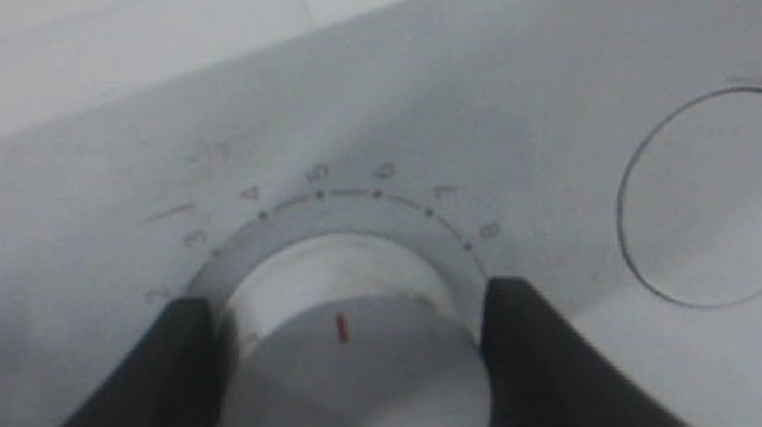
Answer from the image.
**Question:** If you want to line up with the round door button, is it a left or a right move?
**Answer:** Right.

**Question:** How far away does the round door button sit from the point where this was shot (cm)?
**Answer:** 13.5 cm.

